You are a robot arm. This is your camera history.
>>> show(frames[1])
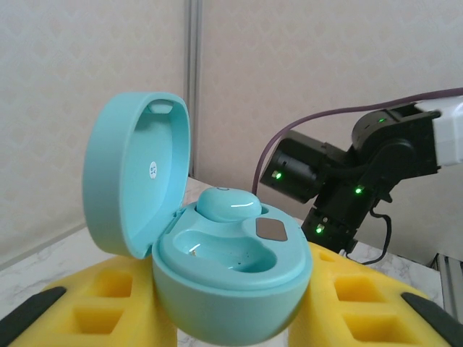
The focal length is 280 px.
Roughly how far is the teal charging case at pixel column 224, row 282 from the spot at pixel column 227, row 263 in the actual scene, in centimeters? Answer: roughly 1.5 cm
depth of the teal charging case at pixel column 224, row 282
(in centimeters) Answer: roughly 5.3 cm
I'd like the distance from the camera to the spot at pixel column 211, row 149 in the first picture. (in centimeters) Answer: roughly 90.7 cm
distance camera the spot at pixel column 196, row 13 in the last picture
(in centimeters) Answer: roughly 75.4 cm
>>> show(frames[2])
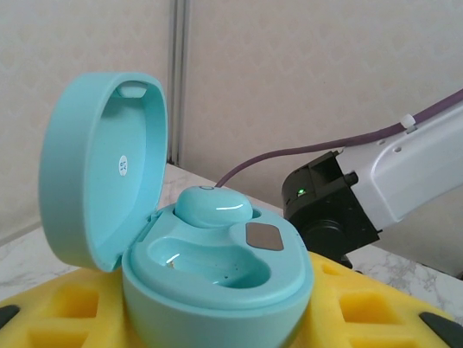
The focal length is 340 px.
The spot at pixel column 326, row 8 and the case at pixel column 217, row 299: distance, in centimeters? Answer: roughly 70.5 cm
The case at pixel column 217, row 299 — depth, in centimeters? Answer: roughly 5.4 cm
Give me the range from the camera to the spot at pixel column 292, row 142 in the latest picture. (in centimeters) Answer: roughly 77.7 cm
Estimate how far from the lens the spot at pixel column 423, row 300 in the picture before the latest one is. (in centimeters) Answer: roughly 5.8 cm
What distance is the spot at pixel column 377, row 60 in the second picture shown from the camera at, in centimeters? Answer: roughly 63.6 cm
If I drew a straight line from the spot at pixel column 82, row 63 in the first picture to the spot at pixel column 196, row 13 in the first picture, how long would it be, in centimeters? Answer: roughly 35.5 cm
